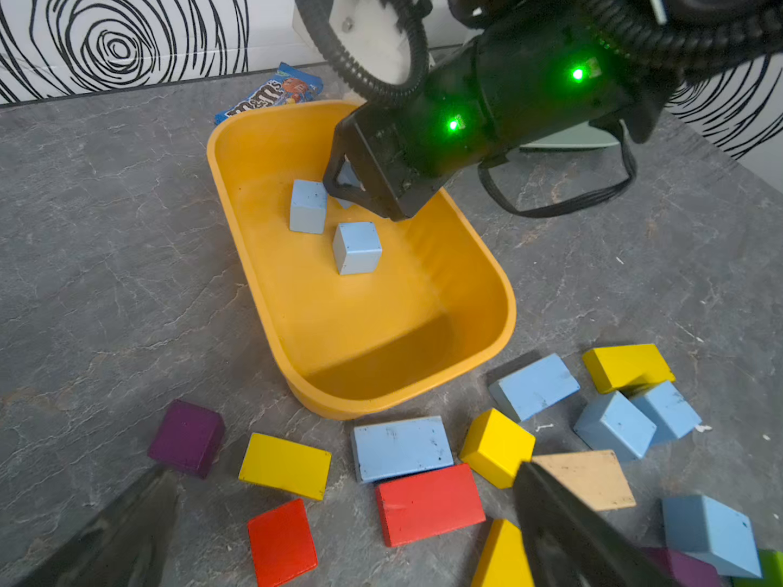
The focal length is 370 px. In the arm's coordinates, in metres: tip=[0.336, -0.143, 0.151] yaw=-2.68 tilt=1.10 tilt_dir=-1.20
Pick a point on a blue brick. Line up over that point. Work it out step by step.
Blue brick: at (400, 445)
Where the gripper would land: (304, 506)
Offset right in the picture ≈ 0.059 m
Offset up in the picture ≈ 0.032 m
Picture right, in the arm's axes = (cos(yaw), sin(yaw)) = (cos(-2.68), sin(-2.68)) = (-0.895, -0.445)
Picture up, in the arm's axes = (-sin(yaw), cos(yaw)) = (0.445, -0.895)
Move = offset right · picture right + offset up · picture up = 0.059 · (-0.895, -0.445) + 0.032 · (0.445, -0.895) = (-0.039, -0.055) m
Target = tip + move = (0.336, -0.143) + (-0.039, -0.055) = (0.297, -0.198) m
Distance to move = √((-0.039)² + (-0.055)²) = 0.067 m
Lined up before the move (within 0.02 m)? 0.067 ≥ 0.02, so no
